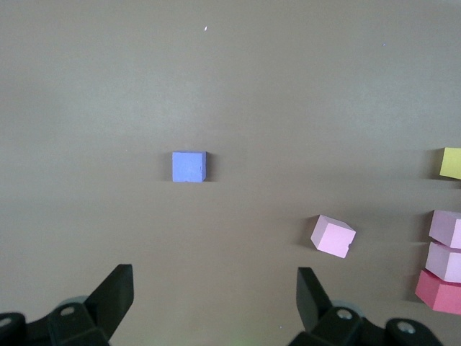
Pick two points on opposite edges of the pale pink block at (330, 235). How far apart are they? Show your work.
Physical size ≈ 7.7 cm
Edges: (314, 229), (349, 243)
Size in pixels = √((349 - 314)² + (243 - 229)²) = 38 px
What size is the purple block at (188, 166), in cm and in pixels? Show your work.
Physical size ≈ 6.6 cm
Edges: (172, 166), (205, 166)
Size in pixels = 205 - 172 = 33 px
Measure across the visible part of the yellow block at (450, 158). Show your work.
Physical size ≈ 6.1 cm
Edges: (450, 148), (450, 176)
Size in pixels = 176 - 148 = 28 px
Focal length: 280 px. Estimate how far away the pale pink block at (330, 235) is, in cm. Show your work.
Distance = focal length · physical size / size in pixels = 280 · 7.7 / 38 = 56.7 cm
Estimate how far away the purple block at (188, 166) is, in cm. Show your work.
Distance = focal length · physical size / size in pixels = 280 · 6.6 / 33 = 56.0 cm
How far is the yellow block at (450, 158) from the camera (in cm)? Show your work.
Distance = focal length · physical size / size in pixels = 280 · 6.1 / 28 = 61.0 cm
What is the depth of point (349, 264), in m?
0.631
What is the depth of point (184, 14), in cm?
56.6
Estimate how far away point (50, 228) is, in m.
0.646
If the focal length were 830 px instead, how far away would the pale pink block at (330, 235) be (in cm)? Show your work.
Distance = focal length · physical size / size in pixels = 830 · 7.7 / 38 = 168.2 cm
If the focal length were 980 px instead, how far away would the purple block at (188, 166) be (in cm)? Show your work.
Distance = focal length · physical size / size in pixels = 980 · 6.6 / 33 = 196.0 cm
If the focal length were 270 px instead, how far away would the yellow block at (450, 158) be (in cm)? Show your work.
Distance = focal length · physical size / size in pixels = 270 · 6.1 / 28 = 58.8 cm
